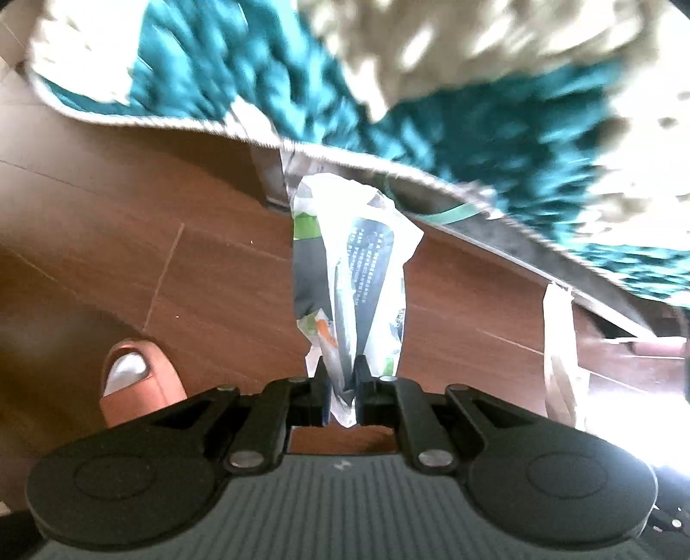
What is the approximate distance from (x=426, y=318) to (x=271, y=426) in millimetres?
326

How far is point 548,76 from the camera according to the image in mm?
73

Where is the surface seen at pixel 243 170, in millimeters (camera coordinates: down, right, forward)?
(-148, -123, 376)

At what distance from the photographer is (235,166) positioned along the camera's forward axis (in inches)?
14.81

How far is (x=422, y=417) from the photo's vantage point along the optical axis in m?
0.07

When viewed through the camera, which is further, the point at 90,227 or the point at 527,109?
the point at 90,227

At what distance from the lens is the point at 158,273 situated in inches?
13.95

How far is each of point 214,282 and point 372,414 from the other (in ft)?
1.02

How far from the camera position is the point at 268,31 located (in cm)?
9.5

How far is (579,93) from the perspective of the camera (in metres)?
0.07

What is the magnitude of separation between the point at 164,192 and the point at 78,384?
0.30m

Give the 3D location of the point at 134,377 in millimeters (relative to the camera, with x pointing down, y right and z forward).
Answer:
(100, -229, 293)

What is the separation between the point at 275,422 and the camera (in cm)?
7.2

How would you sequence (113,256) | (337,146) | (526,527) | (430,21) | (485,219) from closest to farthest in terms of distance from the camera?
(526,527), (430,21), (337,146), (485,219), (113,256)

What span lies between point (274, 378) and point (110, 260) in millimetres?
273

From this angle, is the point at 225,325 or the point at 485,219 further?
the point at 225,325

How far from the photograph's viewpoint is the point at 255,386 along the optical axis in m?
0.35

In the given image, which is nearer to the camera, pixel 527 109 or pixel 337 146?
pixel 527 109

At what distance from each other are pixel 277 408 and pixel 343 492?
1.40 inches

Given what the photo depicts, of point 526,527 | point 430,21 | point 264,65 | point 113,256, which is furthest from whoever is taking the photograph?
point 113,256

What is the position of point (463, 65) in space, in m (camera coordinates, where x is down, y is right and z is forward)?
(-0.080, 0.044, 0.090)

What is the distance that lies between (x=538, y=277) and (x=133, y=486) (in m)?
0.36

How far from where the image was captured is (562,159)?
104 mm
